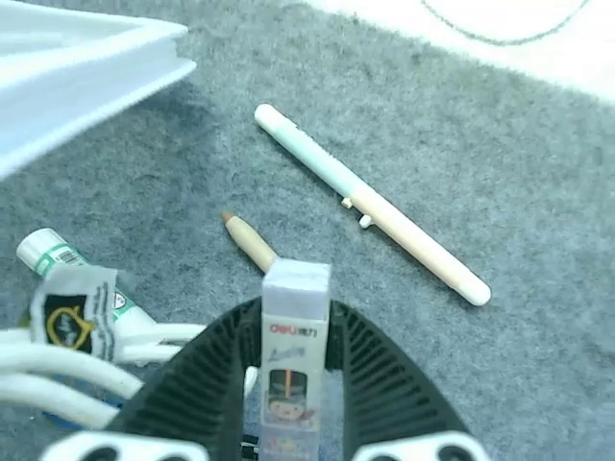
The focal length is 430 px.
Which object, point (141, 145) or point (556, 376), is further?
point (141, 145)

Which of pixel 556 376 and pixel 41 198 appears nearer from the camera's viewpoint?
pixel 556 376

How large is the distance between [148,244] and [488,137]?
0.177m

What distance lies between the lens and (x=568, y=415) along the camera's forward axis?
0.200 metres

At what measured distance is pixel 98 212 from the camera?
222 mm

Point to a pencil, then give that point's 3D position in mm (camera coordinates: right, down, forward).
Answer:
(250, 240), at (-33, 5, 208)

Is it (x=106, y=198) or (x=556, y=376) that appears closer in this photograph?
(x=556, y=376)

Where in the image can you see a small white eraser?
(296,288)

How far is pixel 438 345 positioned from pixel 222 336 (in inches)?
5.12

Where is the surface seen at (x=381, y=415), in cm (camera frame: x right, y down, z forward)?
(1.2, 3.6, 8.5)

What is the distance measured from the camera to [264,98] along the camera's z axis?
22.2 centimetres

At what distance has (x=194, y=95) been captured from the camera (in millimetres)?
224

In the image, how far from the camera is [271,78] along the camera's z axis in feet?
0.729

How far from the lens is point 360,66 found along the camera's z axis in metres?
0.220

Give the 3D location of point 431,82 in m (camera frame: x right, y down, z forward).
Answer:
(0.056, -0.074, 0.217)

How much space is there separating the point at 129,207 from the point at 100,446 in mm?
171

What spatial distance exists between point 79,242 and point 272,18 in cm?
15.2

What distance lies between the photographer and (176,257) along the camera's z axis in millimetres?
218

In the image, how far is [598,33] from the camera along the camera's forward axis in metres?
0.213
